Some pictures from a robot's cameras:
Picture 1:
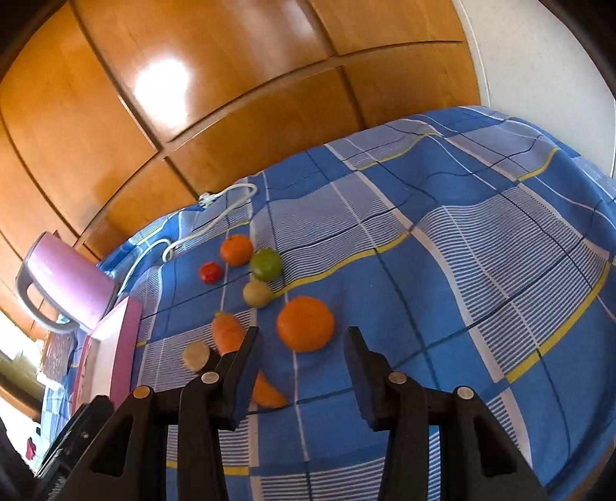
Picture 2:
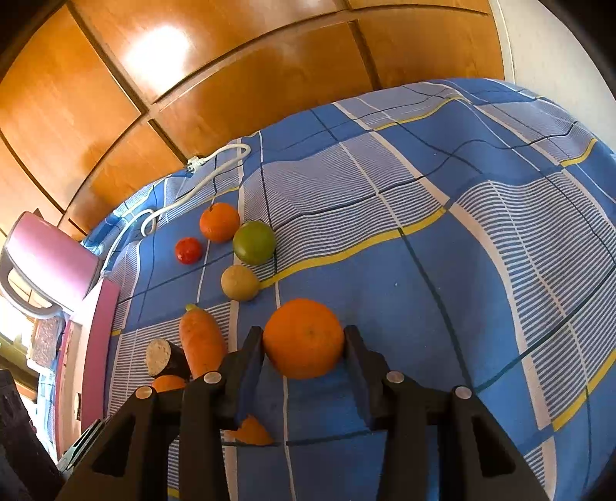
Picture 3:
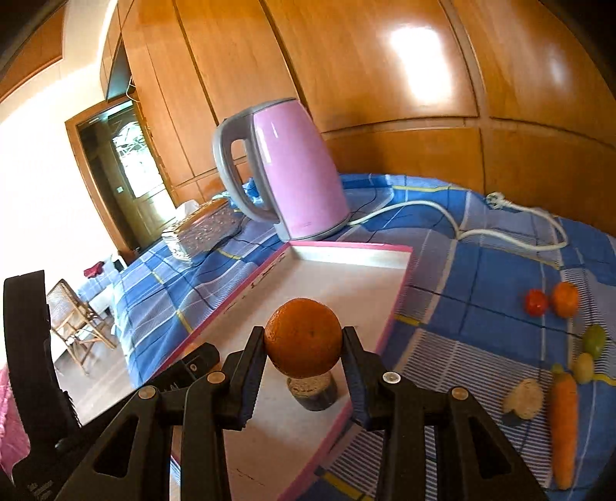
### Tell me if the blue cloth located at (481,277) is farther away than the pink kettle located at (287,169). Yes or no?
No.

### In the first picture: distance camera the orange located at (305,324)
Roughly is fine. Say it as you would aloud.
One hundred fifty-nine millimetres.

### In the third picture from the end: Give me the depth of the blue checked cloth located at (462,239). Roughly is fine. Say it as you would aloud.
One hundred sixty-five millimetres.

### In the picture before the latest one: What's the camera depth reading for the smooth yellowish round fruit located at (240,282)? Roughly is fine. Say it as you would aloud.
One hundred fifty-nine millimetres.

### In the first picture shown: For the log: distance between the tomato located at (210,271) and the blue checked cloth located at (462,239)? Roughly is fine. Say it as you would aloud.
Two hundred seventy millimetres.

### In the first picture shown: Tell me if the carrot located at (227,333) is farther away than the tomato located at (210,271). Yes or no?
No.

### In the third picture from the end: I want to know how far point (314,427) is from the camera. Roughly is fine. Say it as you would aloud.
One hundred twenty-eight millimetres.

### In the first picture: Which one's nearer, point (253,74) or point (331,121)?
Point (253,74).

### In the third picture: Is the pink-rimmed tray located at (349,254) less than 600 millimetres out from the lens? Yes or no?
Yes.

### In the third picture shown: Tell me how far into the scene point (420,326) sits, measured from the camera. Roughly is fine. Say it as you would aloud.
Two hundred one millimetres.

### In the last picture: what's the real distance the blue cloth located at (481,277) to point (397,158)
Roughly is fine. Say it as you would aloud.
Three hundred fourteen millimetres.

